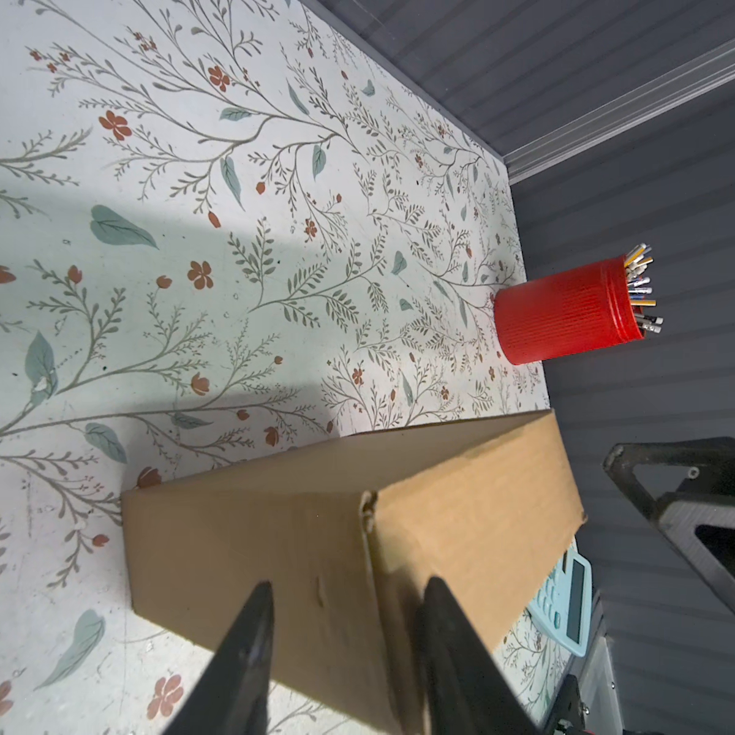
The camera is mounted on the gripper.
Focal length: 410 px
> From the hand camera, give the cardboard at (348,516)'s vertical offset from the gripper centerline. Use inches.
up: 0.7 inches
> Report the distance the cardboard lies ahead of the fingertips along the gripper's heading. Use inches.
0.4 inches
